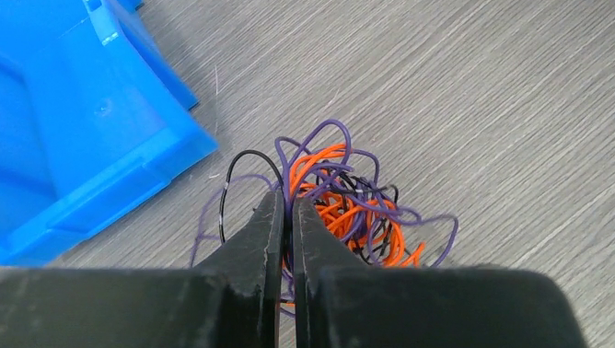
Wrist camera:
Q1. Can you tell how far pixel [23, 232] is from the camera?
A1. About 24.1 centimeters.

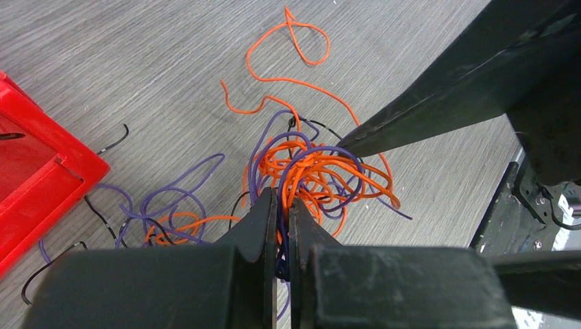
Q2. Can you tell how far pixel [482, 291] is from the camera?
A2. About 3.1 centimeters.

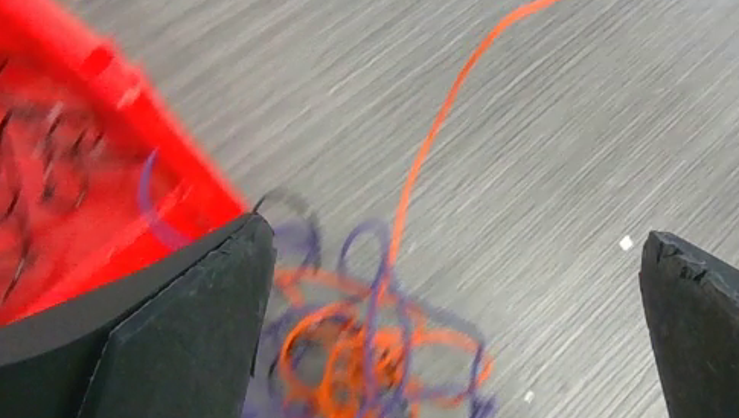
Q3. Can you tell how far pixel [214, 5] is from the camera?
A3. About 32.3 centimeters.

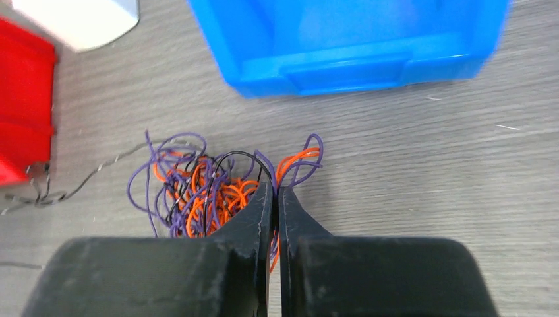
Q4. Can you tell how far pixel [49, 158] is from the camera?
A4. About 30.9 centimeters.

